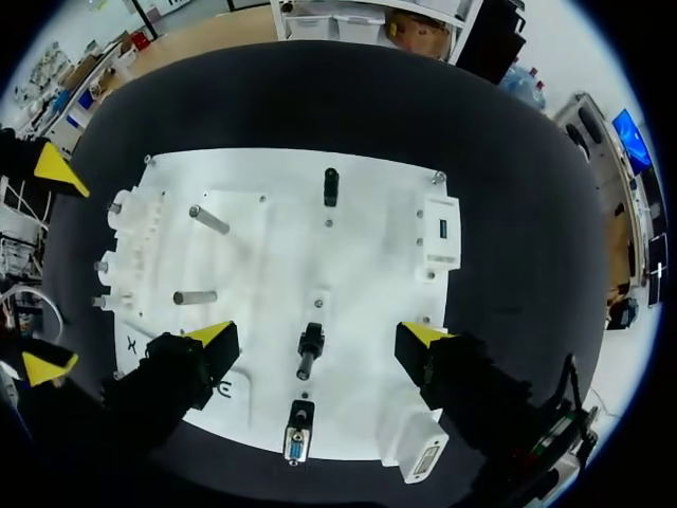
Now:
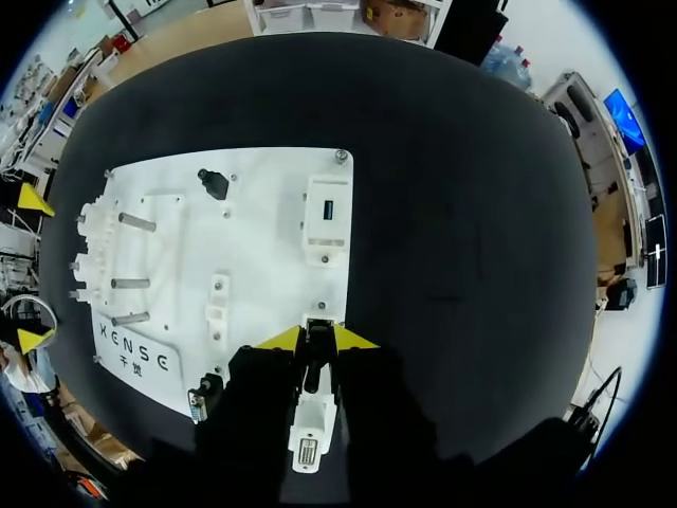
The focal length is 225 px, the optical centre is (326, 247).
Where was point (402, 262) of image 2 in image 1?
[483, 279]
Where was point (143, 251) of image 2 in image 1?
[206, 256]
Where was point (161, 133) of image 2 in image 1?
[222, 123]
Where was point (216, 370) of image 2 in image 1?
[304, 397]
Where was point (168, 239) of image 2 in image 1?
[248, 244]
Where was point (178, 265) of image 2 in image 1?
[259, 275]
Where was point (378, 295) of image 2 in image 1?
[466, 308]
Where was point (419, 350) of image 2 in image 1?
[490, 356]
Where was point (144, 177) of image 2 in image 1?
[203, 168]
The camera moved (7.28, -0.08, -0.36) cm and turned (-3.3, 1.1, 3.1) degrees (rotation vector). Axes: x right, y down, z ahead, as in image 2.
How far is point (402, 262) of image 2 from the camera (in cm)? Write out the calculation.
In image 1: (483, 279)
Lens distortion: too large to triangulate
Depth: about 15.9 cm
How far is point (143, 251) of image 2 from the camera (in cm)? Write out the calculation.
In image 1: (206, 256)
Lens distortion: too large to triangulate
Depth: about 15.4 cm
